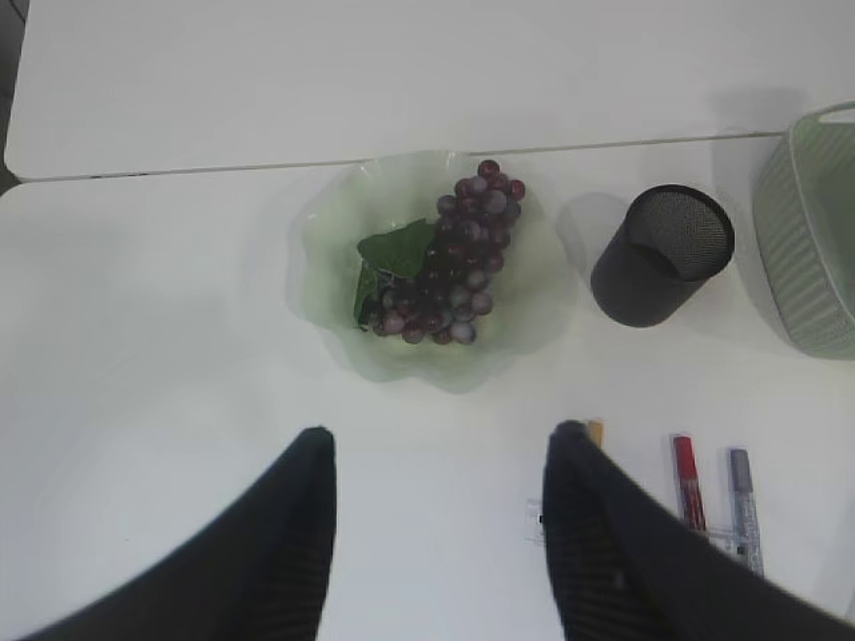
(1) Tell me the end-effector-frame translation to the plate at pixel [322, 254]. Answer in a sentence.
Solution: You'd move 9.3 centimetres to the left, 8.9 centimetres down and 42.0 centimetres forward.
